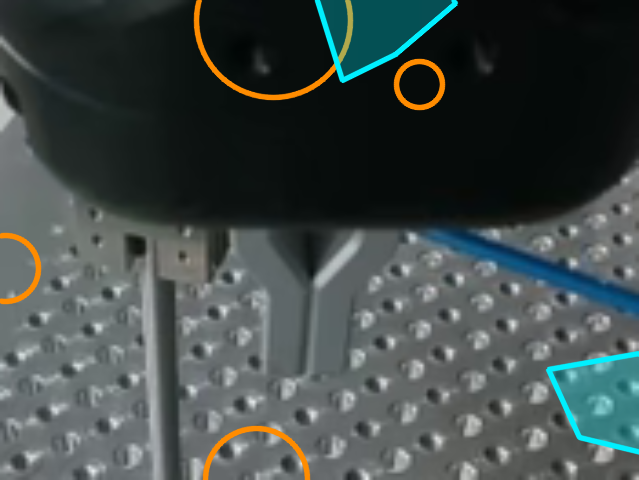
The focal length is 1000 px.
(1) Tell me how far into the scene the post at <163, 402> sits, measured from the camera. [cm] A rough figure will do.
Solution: Approx. 25 centimeters.
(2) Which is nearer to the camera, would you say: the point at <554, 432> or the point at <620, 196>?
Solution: The point at <554, 432>.
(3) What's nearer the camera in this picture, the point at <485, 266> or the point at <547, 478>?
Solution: The point at <547, 478>.
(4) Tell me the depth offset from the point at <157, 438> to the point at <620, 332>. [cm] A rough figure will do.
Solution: Approx. 11 centimeters.
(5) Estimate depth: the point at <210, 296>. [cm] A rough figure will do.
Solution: Approx. 36 centimeters.
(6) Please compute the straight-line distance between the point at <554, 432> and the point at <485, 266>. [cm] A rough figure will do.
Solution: Approx. 8 centimeters.
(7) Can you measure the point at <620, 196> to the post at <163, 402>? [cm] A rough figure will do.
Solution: Approx. 25 centimeters.
